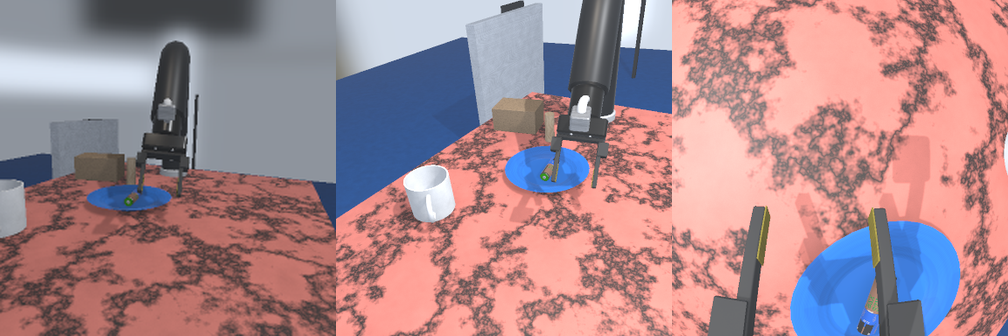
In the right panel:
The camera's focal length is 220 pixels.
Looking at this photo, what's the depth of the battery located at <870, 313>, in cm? Roughly 18.4 cm from the viewpoint.
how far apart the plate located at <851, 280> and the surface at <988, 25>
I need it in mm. It's about 373 mm.
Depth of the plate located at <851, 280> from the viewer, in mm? Approximately 198 mm.
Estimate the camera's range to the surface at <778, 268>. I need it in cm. The surface at <778, 268> sits about 19.0 cm away.
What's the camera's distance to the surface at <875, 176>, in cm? The surface at <875, 176> sits about 20.2 cm away.
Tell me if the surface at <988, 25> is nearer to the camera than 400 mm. yes
